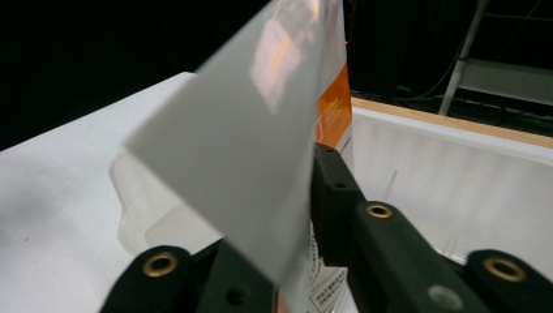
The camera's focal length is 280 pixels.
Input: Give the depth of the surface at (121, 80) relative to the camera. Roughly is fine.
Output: About 1.06 m.
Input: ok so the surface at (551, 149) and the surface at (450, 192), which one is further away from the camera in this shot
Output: The surface at (551, 149) is the more distant one.
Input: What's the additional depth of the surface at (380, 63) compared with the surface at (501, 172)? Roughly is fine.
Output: Around 1.44 m, I think.
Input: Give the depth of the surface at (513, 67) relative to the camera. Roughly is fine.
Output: Estimated at 1.27 m.
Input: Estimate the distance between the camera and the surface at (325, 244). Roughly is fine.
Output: Looks like 0.08 m.
